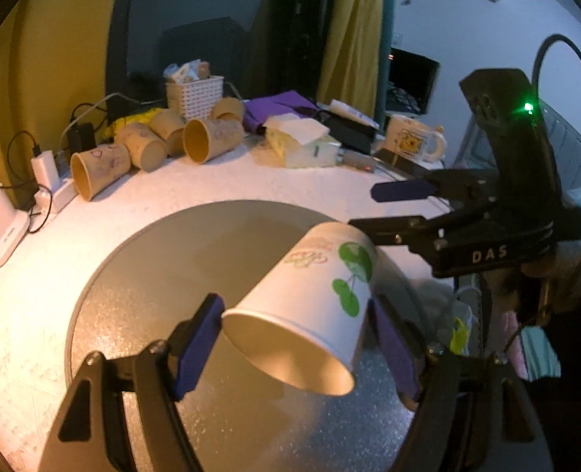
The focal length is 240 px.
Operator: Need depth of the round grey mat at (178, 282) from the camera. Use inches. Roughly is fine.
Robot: 7
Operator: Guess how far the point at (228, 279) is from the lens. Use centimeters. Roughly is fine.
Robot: 20
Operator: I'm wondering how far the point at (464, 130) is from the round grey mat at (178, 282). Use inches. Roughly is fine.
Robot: 92
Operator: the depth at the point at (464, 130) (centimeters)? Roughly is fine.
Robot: 156
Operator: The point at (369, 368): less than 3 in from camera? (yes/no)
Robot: No.
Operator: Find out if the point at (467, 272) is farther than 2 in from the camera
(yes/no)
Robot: Yes.
